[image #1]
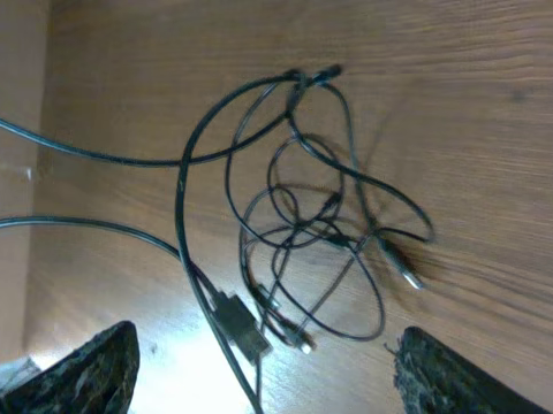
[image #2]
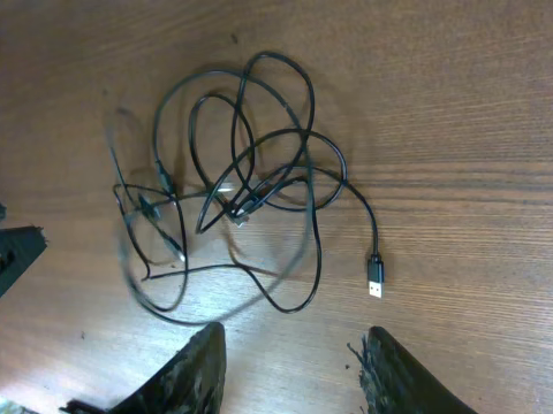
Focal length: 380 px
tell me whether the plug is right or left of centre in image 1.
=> right
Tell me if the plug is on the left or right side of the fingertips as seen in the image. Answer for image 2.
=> right
